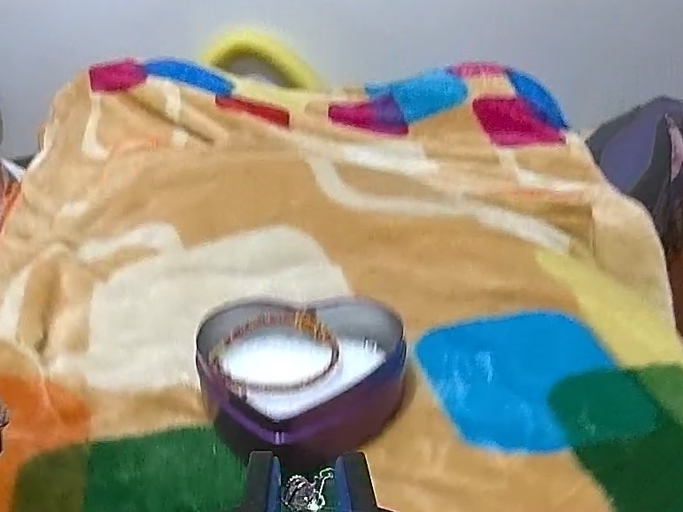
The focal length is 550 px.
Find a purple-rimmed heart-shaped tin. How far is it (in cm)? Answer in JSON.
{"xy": [306, 439], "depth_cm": 21.3}
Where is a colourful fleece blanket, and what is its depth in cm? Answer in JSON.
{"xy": [568, 455], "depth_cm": 21.2}
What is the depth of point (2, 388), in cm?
27.4
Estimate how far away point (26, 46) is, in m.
1.39
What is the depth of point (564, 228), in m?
0.45
